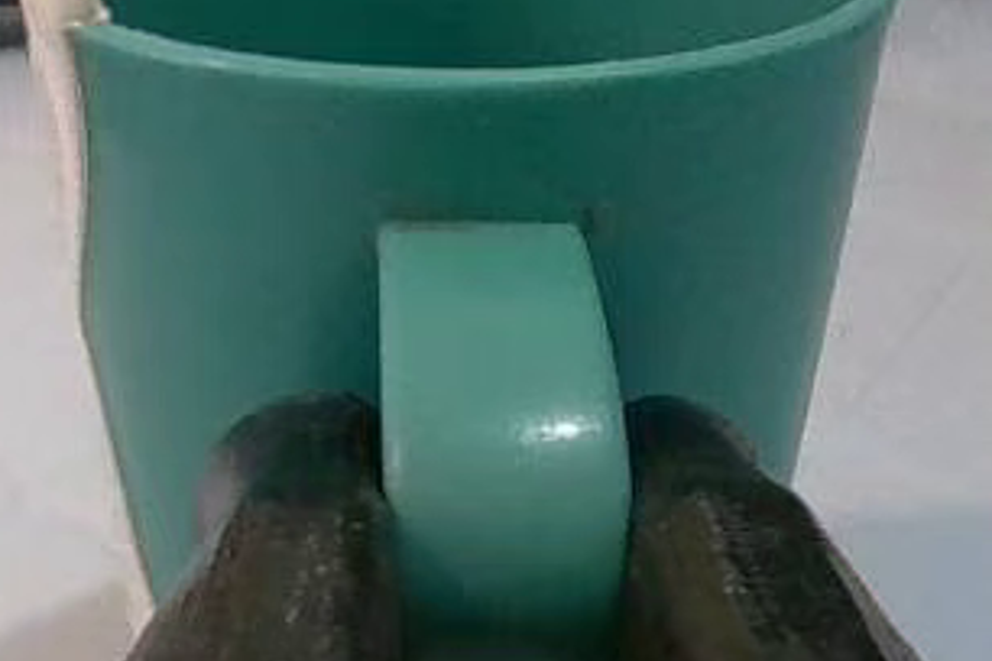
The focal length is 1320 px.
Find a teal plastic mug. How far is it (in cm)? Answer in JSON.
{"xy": [484, 157], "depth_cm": 9.0}
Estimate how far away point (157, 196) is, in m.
0.10
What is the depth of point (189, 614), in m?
0.07
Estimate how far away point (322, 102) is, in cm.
8.9
